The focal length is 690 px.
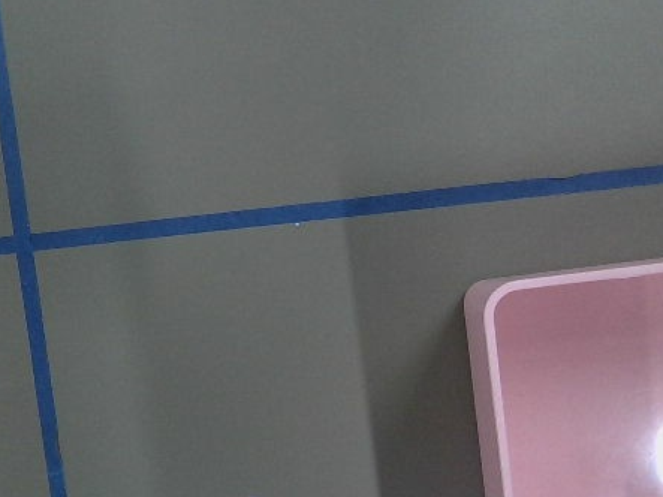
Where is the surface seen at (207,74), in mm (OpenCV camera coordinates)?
(-70, -98, 393)

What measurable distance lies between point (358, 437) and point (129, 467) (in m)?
0.138

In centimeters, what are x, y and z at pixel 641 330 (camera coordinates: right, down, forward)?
(17.2, 4.6, 39.4)

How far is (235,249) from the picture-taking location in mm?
397

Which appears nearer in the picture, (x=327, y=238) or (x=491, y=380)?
(x=491, y=380)

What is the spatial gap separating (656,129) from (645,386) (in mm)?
143

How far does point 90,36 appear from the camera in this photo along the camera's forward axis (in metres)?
0.393

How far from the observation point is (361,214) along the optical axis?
1.300 ft

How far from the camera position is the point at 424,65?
39.2 centimetres

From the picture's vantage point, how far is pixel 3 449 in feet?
1.321

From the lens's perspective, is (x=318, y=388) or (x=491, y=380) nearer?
(x=491, y=380)

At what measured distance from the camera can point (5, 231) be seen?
0.398 meters

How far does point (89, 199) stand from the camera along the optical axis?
0.396 metres

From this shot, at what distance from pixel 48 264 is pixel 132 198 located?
0.063 meters

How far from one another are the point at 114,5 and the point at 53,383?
0.725 feet

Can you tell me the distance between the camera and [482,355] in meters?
0.326

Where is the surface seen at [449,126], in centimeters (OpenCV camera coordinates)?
(6.5, -6.7, 39.3)

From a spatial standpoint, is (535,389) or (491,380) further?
(535,389)

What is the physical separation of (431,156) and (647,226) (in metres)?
0.125

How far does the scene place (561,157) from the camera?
1.290 feet

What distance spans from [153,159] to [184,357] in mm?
115
